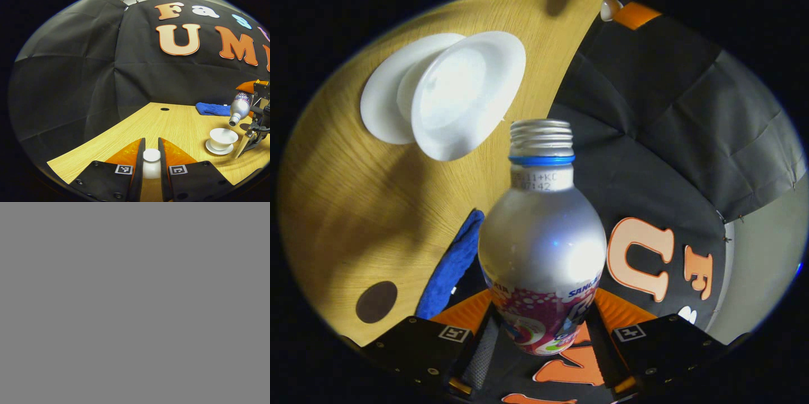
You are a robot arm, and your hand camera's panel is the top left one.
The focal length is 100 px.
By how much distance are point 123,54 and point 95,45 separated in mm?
261

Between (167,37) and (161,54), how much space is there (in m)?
0.176

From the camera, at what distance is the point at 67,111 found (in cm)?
41.6

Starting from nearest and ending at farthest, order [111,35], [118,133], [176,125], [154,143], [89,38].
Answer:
1. [154,143]
2. [118,133]
3. [176,125]
4. [89,38]
5. [111,35]

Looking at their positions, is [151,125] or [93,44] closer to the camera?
[151,125]

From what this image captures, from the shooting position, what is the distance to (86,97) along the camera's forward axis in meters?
0.517

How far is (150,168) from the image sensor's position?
7.4 cm

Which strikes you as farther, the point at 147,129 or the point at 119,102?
the point at 119,102

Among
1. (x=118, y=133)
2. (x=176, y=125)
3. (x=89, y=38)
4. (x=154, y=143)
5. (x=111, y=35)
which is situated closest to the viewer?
(x=154, y=143)

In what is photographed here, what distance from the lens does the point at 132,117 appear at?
486mm

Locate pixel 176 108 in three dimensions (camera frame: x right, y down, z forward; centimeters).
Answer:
(28.1, 5.9, 60.4)

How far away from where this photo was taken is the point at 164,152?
0.095m

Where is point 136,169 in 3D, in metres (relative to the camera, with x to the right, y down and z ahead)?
(-0.002, 0.071, 0.067)

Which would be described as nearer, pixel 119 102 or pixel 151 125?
pixel 151 125

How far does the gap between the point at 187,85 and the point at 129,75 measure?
0.443 metres

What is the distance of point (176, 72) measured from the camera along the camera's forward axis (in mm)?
602

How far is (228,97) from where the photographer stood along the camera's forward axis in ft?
1.473

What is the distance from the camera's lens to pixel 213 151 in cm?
15.1

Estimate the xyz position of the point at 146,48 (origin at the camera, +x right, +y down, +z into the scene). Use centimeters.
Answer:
(7.2, -45.0, 63.2)

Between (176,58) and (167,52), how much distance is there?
0.089 m

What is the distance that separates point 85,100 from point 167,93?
56.0 cm

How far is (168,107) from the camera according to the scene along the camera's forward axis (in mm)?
644

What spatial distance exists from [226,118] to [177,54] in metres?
0.572
